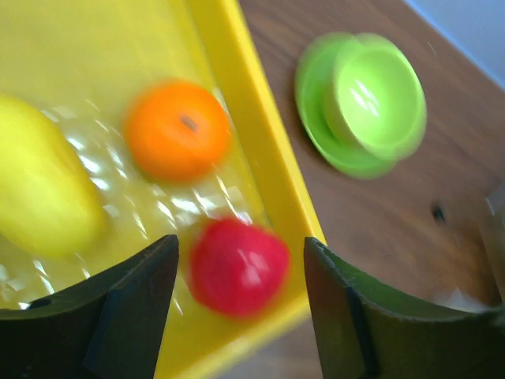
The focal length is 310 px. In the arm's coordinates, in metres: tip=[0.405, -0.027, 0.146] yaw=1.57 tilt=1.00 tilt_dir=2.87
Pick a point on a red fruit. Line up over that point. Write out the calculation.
Red fruit: pixel (237, 267)
Spot straight below the gripper: (199, 236)
Error right in the image: about 0.020 m
Error up in the image: about -0.020 m
Image right, in the arm's axes = (cos(yaw), sin(yaw)) = (cos(1.57), sin(1.57)) = (0.001, 1.000)
Image up, in the arm's axes = (-sin(yaw), cos(yaw)) = (-1.000, 0.001)
Move = error right * image right + error up * image up = 0.020 * (0.001, 1.000) + (-0.020) * (-1.000, 0.001) = (0.020, 0.020) m
Target = tip + move = (0.405, -0.027) + (0.020, 0.020) = (0.425, -0.007) m
Distance to move = sqrt(0.020^2 + 0.020^2) = 0.028 m
Lined up already (within 0.02 m)? 0.028 >= 0.02, so no
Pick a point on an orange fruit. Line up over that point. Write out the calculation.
Orange fruit: pixel (177, 130)
Spot straight below the gripper: (199, 236)
Error right in the image: about -0.021 m
Error up in the image: about 0.072 m
Image right, in the arm's axes = (cos(yaw), sin(yaw)) = (cos(1.57), sin(1.57)) = (0.001, 1.000)
Image up, in the arm's axes = (-sin(yaw), cos(yaw)) = (-1.000, 0.001)
Move = error right * image right + error up * image up = -0.021 * (0.001, 1.000) + 0.072 * (-1.000, 0.001) = (-0.072, -0.021) m
Target = tip + move = (0.405, -0.027) + (-0.072, -0.021) = (0.333, -0.048) m
Distance to move = sqrt((-0.072)^2 + (-0.021)^2) = 0.075 m
Lined up already (within 0.02 m)? 0.075 >= 0.02, so no
